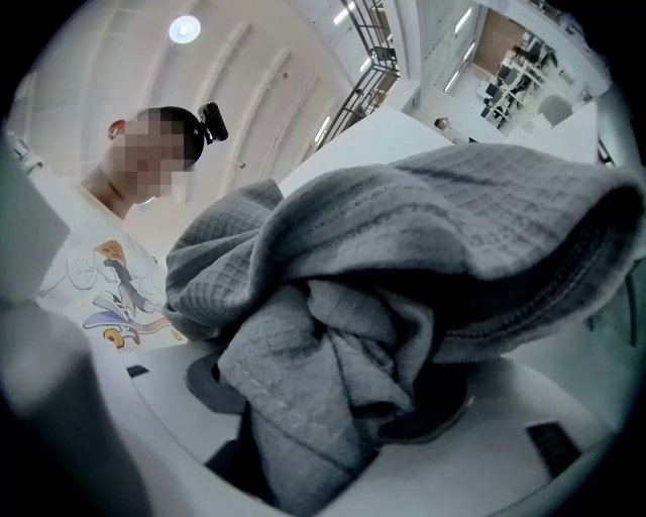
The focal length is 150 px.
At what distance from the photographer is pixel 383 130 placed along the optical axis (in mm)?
1456

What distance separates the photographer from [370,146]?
1526 mm

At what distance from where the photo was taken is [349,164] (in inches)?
64.26

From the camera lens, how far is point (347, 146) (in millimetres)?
1668

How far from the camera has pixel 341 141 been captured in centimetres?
173.2

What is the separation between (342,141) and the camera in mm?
1721

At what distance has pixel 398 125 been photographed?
1384mm
